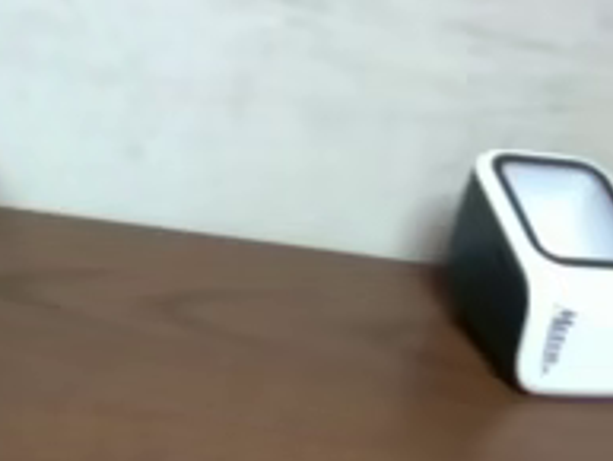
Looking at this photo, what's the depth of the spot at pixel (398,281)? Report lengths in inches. 24.7 in
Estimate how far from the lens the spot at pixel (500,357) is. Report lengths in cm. 54.2 cm
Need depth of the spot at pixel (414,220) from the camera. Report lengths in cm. 64.9 cm
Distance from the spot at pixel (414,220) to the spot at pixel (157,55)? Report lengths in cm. 18.6 cm
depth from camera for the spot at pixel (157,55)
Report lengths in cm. 58.1 cm
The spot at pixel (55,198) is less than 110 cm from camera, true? Yes
